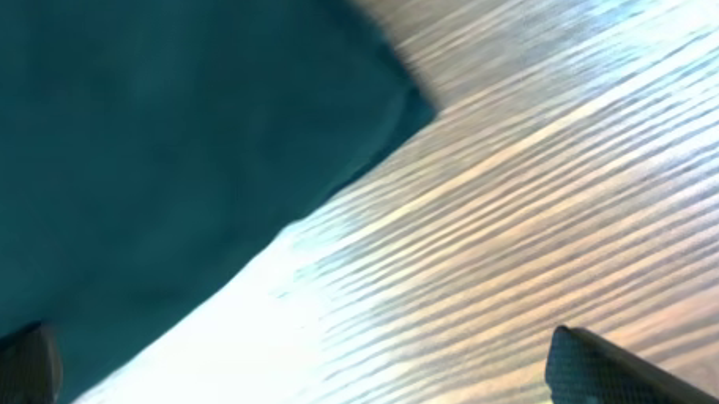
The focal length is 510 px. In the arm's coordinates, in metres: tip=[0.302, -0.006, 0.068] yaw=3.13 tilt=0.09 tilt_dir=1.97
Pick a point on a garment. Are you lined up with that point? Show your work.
Garment: at (109, 82)
Spot straight below the gripper: (306, 160)
Offset right in the image ~ -0.057 m
Offset up in the image ~ 0.023 m
Image right, in the arm's axes = (cos(yaw), sin(yaw)) = (cos(3.13), sin(3.13)) = (-1.000, 0.012)
Image up, in the arm's axes = (-sin(yaw), cos(yaw)) = (-0.012, -1.000)
Move = offset right * image right + offset up * image up = -0.057 * (-1.000, 0.012) + 0.023 * (-0.012, -1.000) = (0.057, -0.024) m
New position = tip + move = (0.302, -0.006) + (0.057, -0.024) = (0.359, -0.030) m
Length of the move = sqrt(0.057**2 + (-0.024)**2) = 0.062 m
Lined up (within 0.02 m)? 0.062 >= 0.02, so no
